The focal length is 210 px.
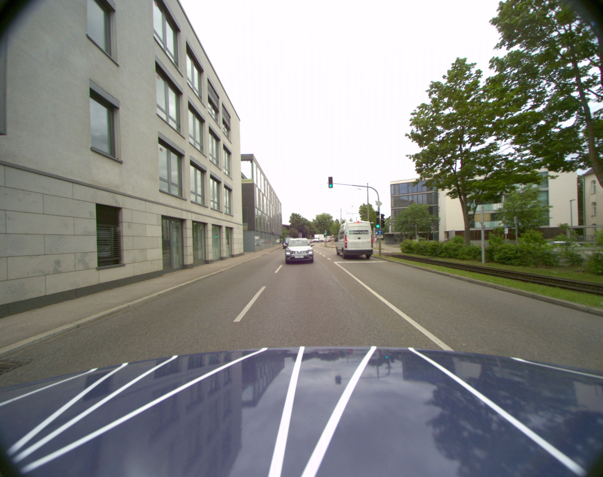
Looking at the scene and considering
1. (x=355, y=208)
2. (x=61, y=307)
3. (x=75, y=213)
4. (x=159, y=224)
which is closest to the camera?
(x=61, y=307)

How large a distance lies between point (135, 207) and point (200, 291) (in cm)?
422

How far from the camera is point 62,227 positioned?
18.5 ft

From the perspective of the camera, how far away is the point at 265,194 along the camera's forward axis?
36.9m

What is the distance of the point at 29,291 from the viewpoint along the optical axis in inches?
194

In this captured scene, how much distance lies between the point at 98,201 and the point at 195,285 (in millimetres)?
4094

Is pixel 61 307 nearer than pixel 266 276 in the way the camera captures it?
Yes

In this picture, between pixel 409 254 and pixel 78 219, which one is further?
pixel 409 254

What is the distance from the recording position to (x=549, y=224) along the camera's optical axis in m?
30.2

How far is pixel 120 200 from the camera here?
7472 millimetres

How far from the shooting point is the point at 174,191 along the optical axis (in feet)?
36.2

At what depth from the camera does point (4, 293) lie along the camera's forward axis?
4.51m

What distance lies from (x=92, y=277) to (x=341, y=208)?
2158 inches

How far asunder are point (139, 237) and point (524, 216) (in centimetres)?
3834

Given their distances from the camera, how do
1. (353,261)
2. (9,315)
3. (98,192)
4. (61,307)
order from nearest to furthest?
(9,315)
(61,307)
(98,192)
(353,261)

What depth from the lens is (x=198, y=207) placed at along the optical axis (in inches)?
513

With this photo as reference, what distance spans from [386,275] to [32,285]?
1099 cm

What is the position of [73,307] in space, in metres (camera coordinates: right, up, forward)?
(-6.05, -1.75, 5.59)

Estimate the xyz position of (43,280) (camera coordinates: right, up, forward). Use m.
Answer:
(-6.38, -0.98, 5.22)

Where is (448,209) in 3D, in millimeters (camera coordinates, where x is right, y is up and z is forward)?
(24362, 5195, 35289)

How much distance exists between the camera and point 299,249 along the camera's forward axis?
13.5 m

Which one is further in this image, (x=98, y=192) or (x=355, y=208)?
(x=355, y=208)

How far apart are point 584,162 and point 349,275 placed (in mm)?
11605
